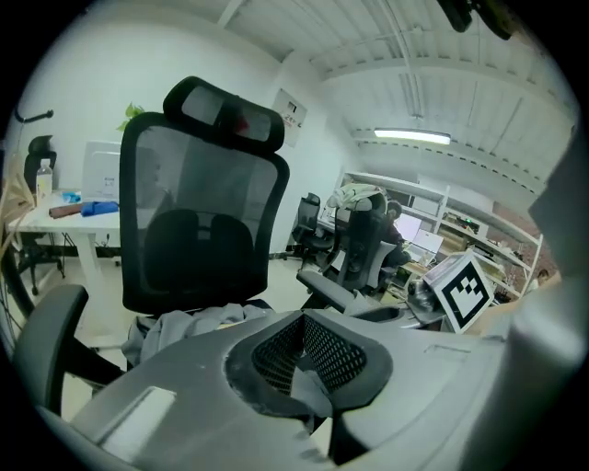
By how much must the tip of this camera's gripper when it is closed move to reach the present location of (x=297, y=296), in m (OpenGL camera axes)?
(0.003, -0.589, -1.313)

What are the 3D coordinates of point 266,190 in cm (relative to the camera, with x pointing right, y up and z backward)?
(-10.5, 16.1, -46.2)

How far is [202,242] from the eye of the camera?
33.9 centimetres

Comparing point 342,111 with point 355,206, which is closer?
point 355,206

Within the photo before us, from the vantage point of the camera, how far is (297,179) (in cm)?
174.6

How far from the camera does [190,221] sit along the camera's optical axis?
0.308m

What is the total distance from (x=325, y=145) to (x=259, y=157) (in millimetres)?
2062

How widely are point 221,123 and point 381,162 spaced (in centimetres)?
330.5

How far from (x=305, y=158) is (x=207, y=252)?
1.754 m

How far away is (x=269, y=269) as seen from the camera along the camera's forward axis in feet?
5.600

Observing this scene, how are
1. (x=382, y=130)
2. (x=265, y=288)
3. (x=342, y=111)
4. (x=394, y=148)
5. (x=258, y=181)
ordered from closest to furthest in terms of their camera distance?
(x=258, y=181) < (x=265, y=288) < (x=382, y=130) < (x=342, y=111) < (x=394, y=148)

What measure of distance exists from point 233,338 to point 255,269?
42.9cm

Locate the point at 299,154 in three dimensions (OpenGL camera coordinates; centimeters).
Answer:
(3.6, 105.3, -159.8)

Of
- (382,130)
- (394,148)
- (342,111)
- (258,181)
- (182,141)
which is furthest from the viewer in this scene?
(394,148)

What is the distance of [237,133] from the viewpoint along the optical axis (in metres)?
0.344

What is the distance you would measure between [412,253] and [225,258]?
1.840m

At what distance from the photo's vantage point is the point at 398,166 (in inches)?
91.95

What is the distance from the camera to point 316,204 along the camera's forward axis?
7.074 feet

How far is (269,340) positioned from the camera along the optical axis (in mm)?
63

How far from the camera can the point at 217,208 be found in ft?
1.170

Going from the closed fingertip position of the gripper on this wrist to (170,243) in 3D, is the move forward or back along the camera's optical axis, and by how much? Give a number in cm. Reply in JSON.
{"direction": "forward", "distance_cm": 16.7}

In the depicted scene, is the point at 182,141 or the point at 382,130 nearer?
the point at 182,141

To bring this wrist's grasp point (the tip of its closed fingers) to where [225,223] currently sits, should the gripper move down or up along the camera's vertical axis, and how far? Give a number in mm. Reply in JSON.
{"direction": "up", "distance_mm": 95}

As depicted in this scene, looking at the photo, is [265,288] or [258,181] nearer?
[258,181]

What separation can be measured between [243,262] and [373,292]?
110.7 centimetres

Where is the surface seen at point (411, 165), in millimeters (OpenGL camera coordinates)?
(2318, 1456, -2130)

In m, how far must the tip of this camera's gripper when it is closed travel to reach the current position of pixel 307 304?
0.337
